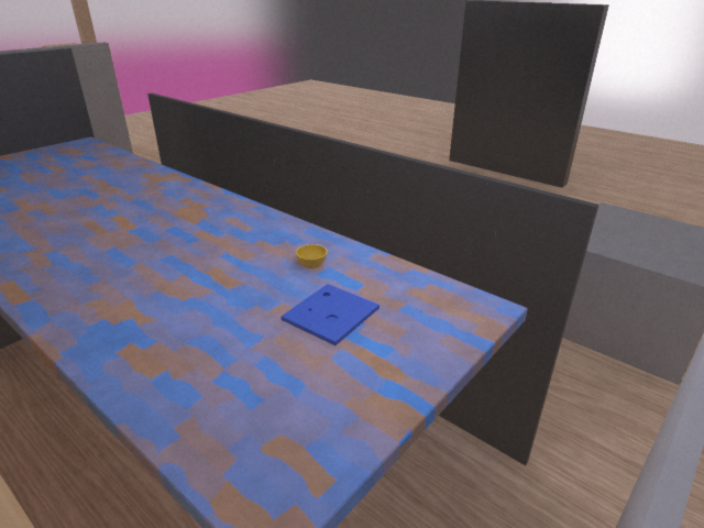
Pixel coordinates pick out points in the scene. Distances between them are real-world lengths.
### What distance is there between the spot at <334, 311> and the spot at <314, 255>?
0.213 m.

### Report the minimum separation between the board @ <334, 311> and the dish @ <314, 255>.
0.069 m.

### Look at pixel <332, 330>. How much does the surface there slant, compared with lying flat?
0 deg.

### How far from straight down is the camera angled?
60 deg.

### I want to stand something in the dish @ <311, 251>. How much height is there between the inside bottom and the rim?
0.025 m.

